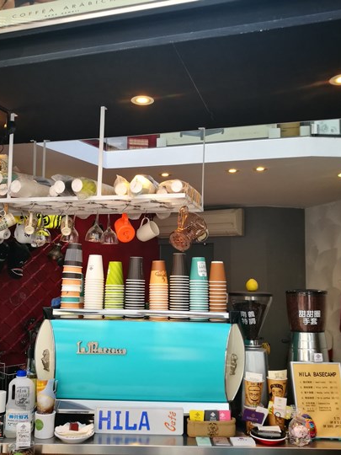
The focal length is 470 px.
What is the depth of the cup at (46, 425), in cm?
194.5
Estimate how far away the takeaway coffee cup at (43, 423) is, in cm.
194.5
